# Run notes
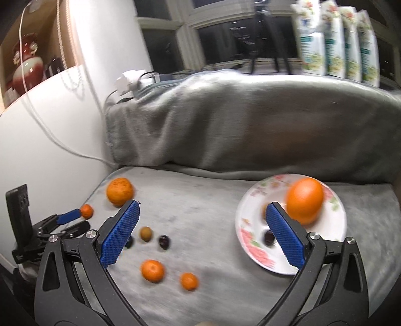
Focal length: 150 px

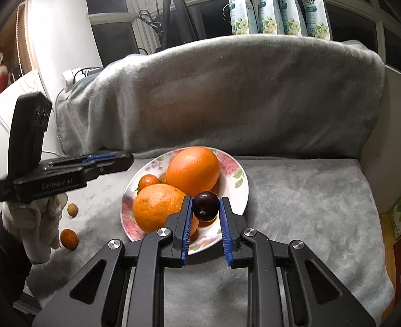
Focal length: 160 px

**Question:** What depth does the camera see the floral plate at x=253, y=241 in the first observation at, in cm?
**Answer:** 18.6

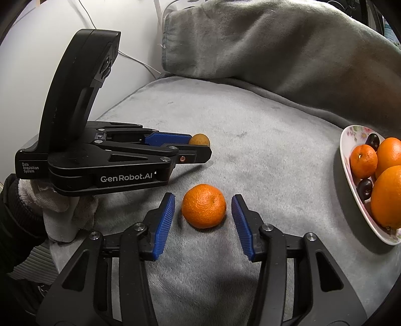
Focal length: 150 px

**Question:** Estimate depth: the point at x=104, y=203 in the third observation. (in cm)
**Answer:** 15.1

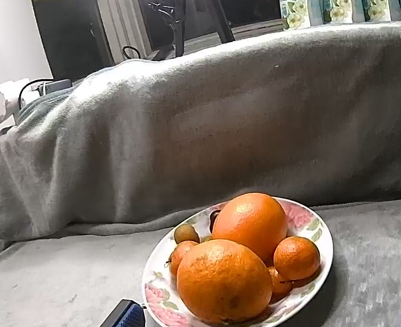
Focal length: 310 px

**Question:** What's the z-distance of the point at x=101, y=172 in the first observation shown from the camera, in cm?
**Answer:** 44.2

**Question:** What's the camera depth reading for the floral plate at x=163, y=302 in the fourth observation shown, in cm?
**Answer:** 25.6

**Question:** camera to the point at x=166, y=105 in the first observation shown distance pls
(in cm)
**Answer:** 28.7

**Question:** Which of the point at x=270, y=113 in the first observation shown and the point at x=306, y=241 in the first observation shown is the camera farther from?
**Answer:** point at x=270, y=113 in the first observation shown

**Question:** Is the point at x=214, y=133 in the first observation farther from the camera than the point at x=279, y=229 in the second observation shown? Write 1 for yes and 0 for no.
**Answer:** 1

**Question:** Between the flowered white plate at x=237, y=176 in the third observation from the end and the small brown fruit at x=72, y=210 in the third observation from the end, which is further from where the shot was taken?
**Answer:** small brown fruit

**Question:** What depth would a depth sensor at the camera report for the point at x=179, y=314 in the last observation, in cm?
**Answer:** 24.2

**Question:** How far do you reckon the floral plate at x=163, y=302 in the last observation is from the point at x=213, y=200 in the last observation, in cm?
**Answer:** 16.1

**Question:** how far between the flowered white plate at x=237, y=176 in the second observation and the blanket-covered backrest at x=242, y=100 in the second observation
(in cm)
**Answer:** 10.6

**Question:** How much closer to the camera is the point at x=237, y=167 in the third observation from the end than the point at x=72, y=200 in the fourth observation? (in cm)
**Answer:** 22.7

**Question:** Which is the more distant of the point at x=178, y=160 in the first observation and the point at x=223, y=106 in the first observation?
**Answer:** point at x=178, y=160 in the first observation

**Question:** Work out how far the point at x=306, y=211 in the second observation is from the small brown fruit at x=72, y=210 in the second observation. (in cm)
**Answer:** 40.6

